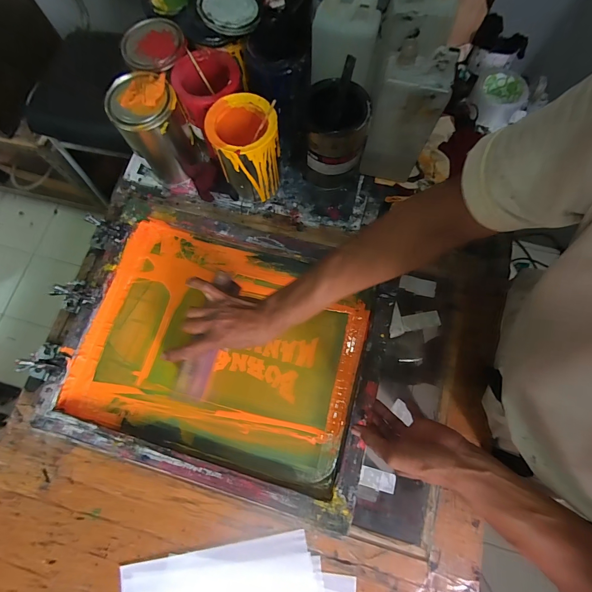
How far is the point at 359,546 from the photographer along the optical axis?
0.454 meters

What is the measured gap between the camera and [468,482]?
33.4 centimetres

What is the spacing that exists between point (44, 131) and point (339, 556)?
106.8 cm

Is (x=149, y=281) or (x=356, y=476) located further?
(x=149, y=281)

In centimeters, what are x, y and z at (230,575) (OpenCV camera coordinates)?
(-9.3, 39.6, 44.5)

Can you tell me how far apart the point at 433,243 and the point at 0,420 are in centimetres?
161.2

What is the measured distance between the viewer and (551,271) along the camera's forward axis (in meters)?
0.283

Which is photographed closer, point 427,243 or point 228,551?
point 427,243

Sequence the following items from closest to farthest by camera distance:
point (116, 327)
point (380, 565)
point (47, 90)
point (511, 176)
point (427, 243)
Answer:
point (511, 176)
point (427, 243)
point (380, 565)
point (116, 327)
point (47, 90)

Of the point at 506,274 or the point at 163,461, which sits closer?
the point at 163,461

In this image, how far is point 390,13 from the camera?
0.475 meters

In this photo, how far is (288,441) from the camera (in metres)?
0.489

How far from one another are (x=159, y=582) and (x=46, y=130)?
957 mm

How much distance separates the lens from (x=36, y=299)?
52.57 inches

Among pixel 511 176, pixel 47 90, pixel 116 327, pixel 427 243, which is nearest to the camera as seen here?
pixel 511 176

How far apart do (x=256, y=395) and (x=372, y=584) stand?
0.998 ft

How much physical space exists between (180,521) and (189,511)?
19 mm

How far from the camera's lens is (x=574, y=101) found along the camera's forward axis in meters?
0.213

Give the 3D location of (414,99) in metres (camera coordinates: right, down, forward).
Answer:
(0.167, -0.277, 0.443)

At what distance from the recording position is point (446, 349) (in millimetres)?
526

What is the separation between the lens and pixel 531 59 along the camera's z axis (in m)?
0.683

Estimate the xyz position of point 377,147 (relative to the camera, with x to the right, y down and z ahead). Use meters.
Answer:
(0.136, -0.249, 0.526)

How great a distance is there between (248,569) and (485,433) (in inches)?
15.84
